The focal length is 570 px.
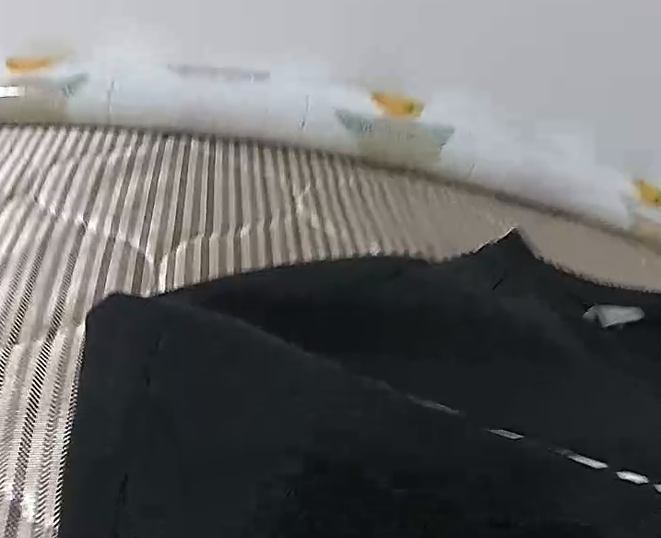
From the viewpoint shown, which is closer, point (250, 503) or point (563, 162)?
point (250, 503)

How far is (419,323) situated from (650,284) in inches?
10.96

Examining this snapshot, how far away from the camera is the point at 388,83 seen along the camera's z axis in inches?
15.96

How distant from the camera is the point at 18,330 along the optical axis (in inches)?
8.06

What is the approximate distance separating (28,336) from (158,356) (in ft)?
0.24

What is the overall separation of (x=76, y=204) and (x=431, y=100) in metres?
0.27

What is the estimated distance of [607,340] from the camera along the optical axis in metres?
0.28

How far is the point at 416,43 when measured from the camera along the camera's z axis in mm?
392

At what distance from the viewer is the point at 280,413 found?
16.9cm

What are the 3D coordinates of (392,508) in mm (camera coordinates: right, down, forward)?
(19, 70, 157)

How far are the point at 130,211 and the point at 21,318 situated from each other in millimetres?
91

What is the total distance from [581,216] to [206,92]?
0.30 m

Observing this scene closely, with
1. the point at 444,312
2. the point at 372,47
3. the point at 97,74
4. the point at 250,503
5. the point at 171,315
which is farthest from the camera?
the point at 372,47

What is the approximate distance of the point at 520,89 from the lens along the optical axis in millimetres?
420

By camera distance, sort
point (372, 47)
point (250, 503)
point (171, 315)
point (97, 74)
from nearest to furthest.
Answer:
point (250, 503), point (171, 315), point (97, 74), point (372, 47)

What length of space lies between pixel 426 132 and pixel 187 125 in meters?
0.16

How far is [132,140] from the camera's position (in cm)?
34.1

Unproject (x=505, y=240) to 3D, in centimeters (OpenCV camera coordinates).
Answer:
(9.6, -1.9, 30.6)

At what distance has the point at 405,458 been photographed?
17.0 centimetres

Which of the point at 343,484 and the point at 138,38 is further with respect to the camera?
the point at 138,38

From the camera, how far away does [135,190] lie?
298 millimetres

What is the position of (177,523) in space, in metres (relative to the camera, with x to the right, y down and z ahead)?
(-0.043, 0.068, 0.140)

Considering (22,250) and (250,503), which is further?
(22,250)
